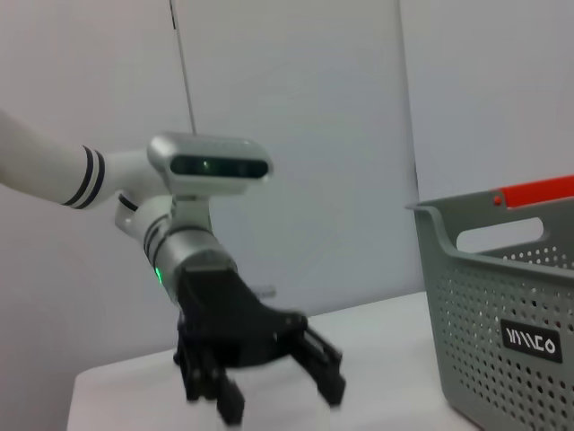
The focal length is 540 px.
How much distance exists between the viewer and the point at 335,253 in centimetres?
93.3

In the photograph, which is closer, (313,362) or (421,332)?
(313,362)

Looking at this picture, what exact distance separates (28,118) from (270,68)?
14.38 inches

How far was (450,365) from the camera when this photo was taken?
0.50 metres

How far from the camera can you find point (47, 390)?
82.5cm

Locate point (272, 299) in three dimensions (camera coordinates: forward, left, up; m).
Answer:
(0.908, 0.033, -0.136)

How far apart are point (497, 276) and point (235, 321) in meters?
0.20

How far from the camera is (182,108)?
83.8 centimetres

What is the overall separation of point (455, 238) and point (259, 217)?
39.6 centimetres

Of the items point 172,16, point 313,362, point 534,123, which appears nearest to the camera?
point 313,362

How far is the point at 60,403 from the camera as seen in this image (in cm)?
82.8

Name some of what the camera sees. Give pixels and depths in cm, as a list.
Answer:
- bin [502, 315]: 40.6 cm

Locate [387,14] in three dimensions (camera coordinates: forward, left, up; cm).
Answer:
(91.1, -15.8, 33.8)

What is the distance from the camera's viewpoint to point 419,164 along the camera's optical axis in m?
0.94

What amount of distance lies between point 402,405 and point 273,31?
0.59 m

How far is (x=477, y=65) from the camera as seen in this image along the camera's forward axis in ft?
2.56

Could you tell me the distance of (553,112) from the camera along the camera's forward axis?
674 millimetres

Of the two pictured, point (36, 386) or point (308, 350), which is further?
point (36, 386)
